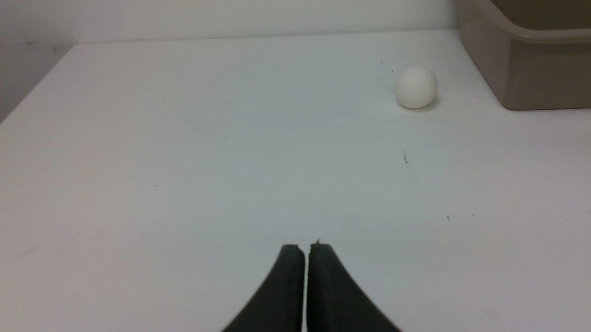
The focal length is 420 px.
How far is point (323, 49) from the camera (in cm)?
52.4
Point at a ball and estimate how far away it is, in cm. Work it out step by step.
Location: (415, 88)
Edges: (395, 88), (437, 88)
Span in pixels = 437 - 395 = 42 px
Physical span ≈ 4.0 cm
Depth = focal length * physical span / span in pixels = 420 * 4.0 / 42 = 40.0 cm
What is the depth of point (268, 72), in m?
0.48
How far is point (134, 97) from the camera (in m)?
0.45
